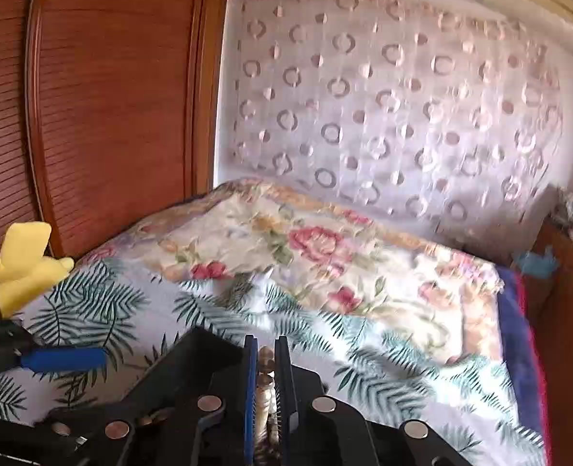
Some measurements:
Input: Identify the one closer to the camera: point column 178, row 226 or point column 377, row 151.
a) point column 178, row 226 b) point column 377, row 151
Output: a
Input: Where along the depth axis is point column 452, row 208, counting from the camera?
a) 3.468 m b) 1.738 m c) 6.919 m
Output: b
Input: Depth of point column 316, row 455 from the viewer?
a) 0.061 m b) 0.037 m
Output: a
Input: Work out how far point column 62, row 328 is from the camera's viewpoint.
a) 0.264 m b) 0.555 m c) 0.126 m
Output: a
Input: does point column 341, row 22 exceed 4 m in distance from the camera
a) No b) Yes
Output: a
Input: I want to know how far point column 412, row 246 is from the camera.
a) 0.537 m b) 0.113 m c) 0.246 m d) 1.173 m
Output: d
